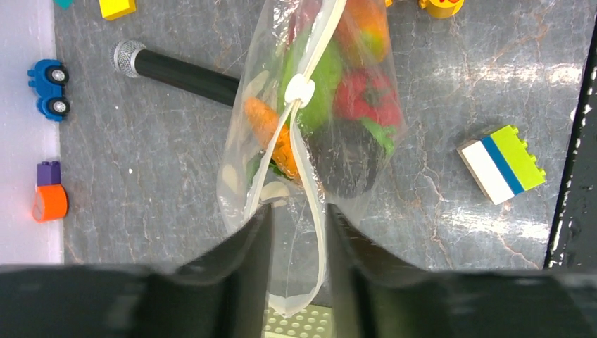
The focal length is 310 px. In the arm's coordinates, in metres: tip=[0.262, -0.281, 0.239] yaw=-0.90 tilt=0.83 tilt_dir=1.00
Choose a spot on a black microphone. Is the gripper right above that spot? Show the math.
Black microphone: at (137, 63)
Going straight down, the gripper lands at: (363, 165)
Offset right in the image ≈ -0.281 m
Offset up in the image ≈ 0.130 m
Image right, in the arm's axes = (cos(yaw), sin(yaw)) = (cos(-0.90), sin(-0.90)) = (0.622, -0.783)
Image up, in the arm's axes = (-sin(yaw), cos(yaw)) = (0.783, 0.622)
Move = offset right · image right + offset up · image up = -0.281 · (0.622, -0.783) + 0.130 · (0.783, 0.622) = (-0.073, 0.301) m
Goal = tip + move = (0.262, -0.281) + (-0.073, 0.301) = (0.189, 0.020) m
Distance to move = √((-0.073)² + 0.301²) = 0.310 m
Lined up (within 0.02 m)? 0.310 ≥ 0.02, so no
